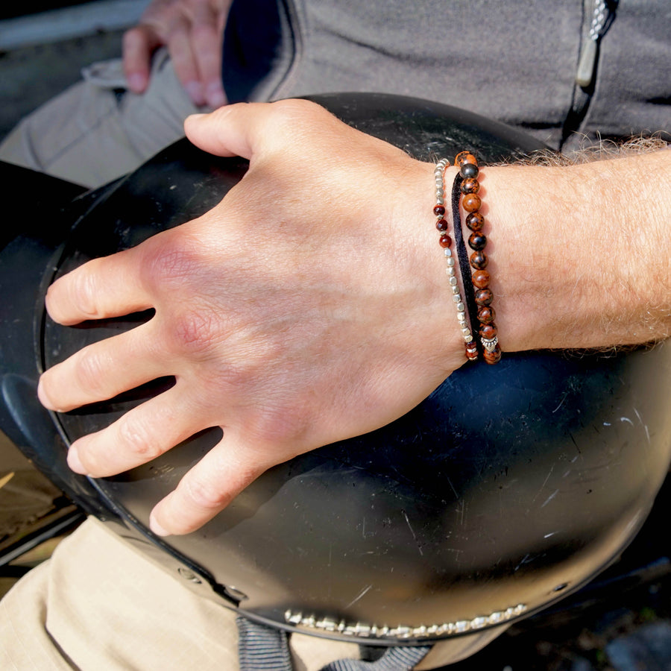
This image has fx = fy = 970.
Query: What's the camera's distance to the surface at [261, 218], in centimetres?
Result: 31.4 centimetres
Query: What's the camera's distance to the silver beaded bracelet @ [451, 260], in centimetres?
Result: 30.6 centimetres
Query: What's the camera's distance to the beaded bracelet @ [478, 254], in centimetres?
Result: 30.6 centimetres
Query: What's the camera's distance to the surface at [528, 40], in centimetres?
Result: 36.6 centimetres
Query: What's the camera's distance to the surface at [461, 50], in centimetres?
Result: 37.8 centimetres
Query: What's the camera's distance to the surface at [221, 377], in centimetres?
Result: 30.6 centimetres
